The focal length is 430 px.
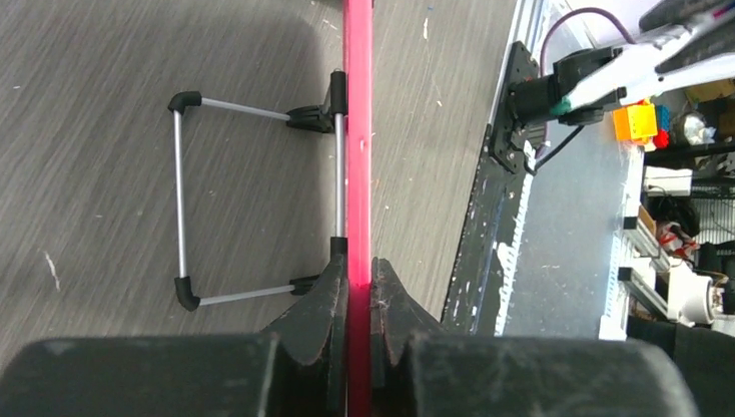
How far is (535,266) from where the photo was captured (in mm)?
657

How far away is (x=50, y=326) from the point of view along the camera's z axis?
0.858 ft

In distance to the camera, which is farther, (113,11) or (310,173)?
(310,173)

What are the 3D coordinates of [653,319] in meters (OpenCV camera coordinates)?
(0.650, 0.251, 0.976)

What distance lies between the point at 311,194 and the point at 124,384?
1.208 feet

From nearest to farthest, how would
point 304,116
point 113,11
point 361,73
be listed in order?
point 361,73 → point 113,11 → point 304,116

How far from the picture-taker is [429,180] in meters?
0.508

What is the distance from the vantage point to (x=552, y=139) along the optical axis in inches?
28.31

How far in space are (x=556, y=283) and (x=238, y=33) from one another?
1.962 feet

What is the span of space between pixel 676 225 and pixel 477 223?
352.4 centimetres

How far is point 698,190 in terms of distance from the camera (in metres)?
3.269

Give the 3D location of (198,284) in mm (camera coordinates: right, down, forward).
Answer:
(-127, 57, 323)

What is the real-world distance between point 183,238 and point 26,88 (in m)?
0.133

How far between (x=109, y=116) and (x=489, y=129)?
0.461 m

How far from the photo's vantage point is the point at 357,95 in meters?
0.121

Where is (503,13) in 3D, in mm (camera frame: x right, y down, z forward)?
(202, -290, 645)

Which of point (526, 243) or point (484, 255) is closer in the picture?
point (484, 255)

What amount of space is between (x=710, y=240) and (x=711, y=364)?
9.308 ft

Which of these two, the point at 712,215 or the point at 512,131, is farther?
the point at 712,215

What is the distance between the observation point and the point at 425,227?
1.633 feet

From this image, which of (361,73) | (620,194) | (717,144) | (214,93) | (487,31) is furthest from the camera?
(717,144)

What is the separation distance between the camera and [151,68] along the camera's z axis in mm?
311

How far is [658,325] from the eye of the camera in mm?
937
